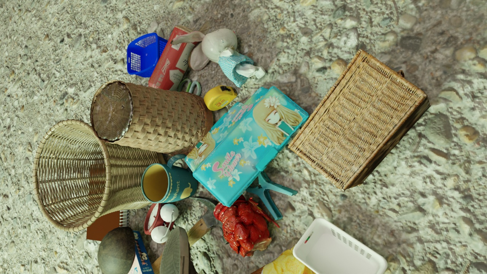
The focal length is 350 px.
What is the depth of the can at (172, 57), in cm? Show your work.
Edge pixels: (189, 29), (161, 88)
True size ≈ 15.5 cm
Size in pixels = √((189 − 161)² + (88 − 29)²) = 65 px
Depth = focal length × true size ÷ size in pixels = 350 × 15.5 ÷ 65 = 83.5 cm
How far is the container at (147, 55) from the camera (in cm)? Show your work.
Edge pixels: (153, 32), (132, 74)
True size ≈ 11.9 cm
Size in pixels = √((153 − 132)² + (74 − 32)²) = 47 px
Depth = focal length × true size ÷ size in pixels = 350 × 11.9 ÷ 47 = 88.6 cm
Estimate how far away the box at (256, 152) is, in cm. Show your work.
Edge pixels: (288, 96), (210, 192)
True size ≈ 23.8 cm
Size in pixels = √((288 − 210)² + (192 − 96)²) = 124 px
Depth = focal length × true size ÷ size in pixels = 350 × 23.8 ÷ 124 = 67.2 cm
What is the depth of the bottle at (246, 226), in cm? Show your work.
Edge pixels: (219, 202), (257, 248)
True size ≈ 11.3 cm
Size in pixels = √((257 − 219)² + (248 − 202)²) = 60 px
Depth = focal length × true size ÷ size in pixels = 350 × 11.3 ÷ 60 = 65.9 cm
